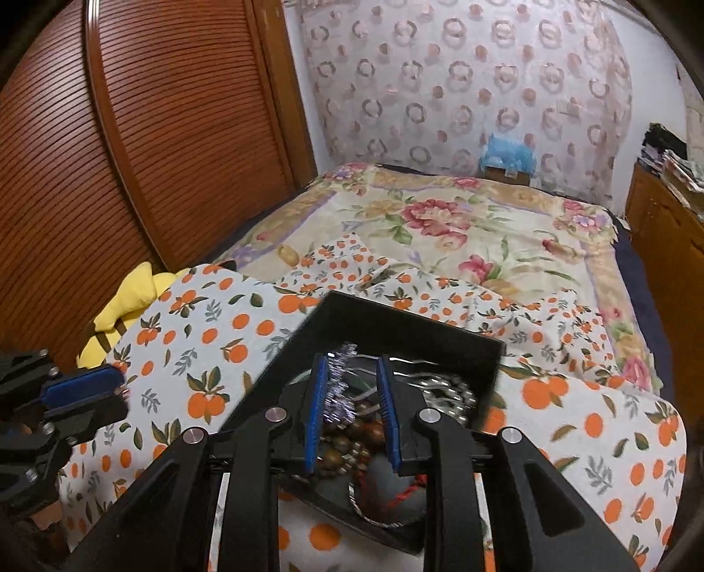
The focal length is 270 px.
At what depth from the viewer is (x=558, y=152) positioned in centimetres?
118.3

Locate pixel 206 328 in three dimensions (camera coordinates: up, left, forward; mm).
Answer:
(-35, 162, 273)

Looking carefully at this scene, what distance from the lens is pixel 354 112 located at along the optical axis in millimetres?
1675

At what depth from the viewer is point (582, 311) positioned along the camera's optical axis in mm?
497

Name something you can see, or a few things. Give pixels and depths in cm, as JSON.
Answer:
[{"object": "louvred wooden wardrobe door", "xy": [144, 145], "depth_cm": 54.7}, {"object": "floral quilt", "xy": [445, 229], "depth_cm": 83.6}]

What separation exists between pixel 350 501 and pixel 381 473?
0.092 feet

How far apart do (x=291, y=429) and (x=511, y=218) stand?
1038mm

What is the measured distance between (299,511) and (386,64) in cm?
208.7

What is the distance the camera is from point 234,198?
0.946m

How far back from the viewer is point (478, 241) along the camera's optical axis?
2.514 ft

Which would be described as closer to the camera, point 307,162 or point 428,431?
point 428,431

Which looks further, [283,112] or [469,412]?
[283,112]

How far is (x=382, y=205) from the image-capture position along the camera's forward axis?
1.029m

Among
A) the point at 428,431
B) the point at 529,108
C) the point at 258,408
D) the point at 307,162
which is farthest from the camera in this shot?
the point at 307,162

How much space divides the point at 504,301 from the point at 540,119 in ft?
4.983

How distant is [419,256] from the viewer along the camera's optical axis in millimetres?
748

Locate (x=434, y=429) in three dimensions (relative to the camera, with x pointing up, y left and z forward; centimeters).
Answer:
(-3.9, -2.5, 7.1)

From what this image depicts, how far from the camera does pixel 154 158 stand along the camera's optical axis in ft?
1.955
